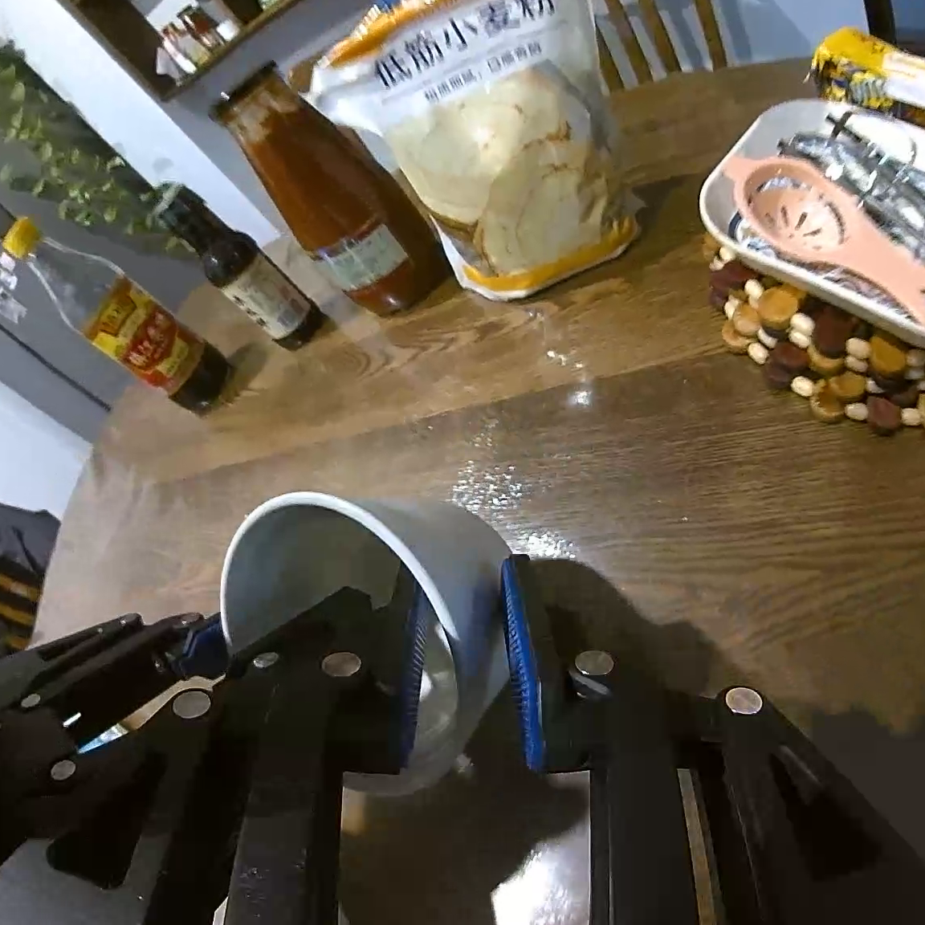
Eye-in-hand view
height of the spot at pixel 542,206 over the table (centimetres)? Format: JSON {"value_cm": 5.6}
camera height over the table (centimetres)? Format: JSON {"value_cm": 18.3}
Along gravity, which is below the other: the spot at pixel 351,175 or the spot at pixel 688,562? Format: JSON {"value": "spot at pixel 688,562"}
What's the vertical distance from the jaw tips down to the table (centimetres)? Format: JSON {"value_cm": 6.9}
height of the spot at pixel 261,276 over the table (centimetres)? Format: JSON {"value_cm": 6.6}
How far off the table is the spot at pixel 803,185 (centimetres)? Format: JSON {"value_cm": 5.5}
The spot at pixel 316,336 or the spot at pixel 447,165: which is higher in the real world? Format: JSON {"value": "spot at pixel 447,165"}
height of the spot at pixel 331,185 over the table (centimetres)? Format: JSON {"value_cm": 10.1}
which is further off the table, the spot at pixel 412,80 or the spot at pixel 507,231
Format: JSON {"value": "spot at pixel 412,80"}
